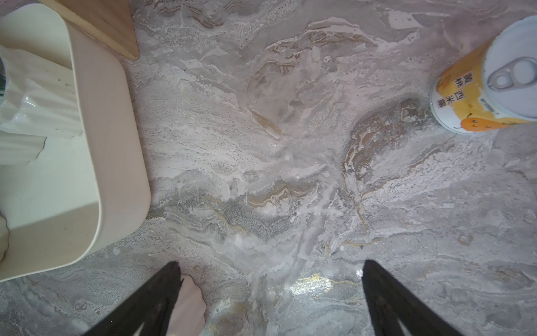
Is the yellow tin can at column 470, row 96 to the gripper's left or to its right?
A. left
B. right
B
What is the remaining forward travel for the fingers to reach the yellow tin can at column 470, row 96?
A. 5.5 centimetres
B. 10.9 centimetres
B
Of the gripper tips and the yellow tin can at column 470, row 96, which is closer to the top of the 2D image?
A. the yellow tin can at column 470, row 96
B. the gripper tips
A
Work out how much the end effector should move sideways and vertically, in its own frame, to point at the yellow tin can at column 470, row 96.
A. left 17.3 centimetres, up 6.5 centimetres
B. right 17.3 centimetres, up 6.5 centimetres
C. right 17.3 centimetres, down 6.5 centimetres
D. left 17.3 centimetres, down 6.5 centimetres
B
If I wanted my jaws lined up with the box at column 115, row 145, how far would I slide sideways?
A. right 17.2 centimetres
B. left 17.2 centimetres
B
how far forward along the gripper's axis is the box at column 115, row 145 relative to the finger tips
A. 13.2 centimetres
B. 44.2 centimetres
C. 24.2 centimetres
A
